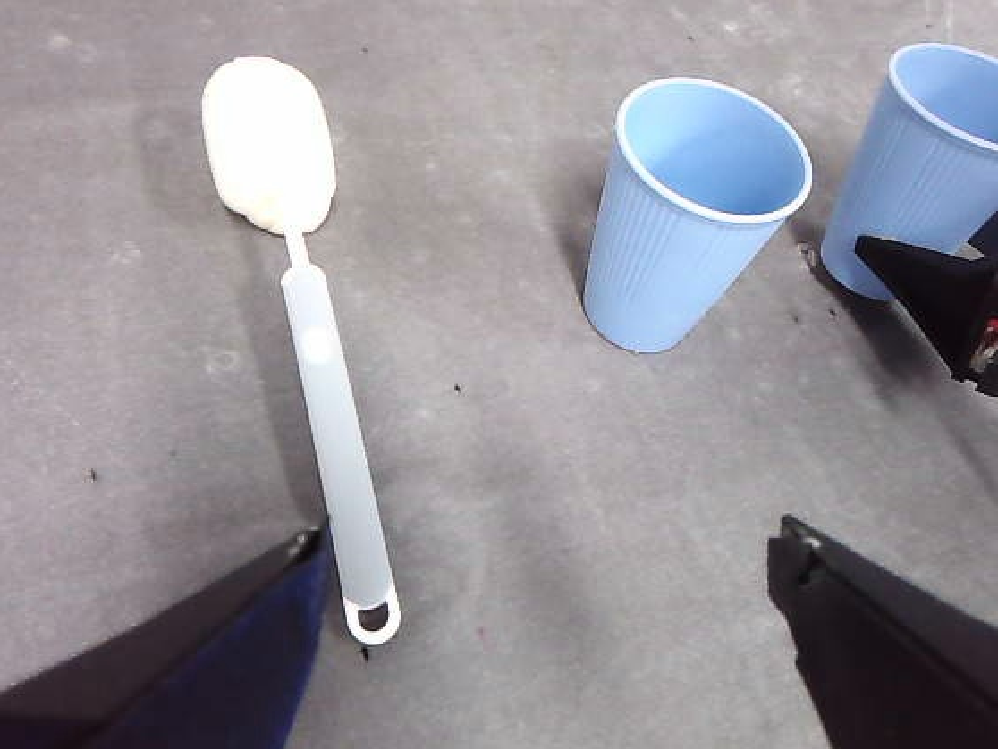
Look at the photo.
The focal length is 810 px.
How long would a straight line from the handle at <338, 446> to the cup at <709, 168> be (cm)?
20.2

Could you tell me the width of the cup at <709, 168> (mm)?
71

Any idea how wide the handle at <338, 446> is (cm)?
1.8

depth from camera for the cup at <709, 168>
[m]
0.367

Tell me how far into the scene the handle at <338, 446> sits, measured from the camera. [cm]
31.9

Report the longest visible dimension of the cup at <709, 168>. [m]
0.113

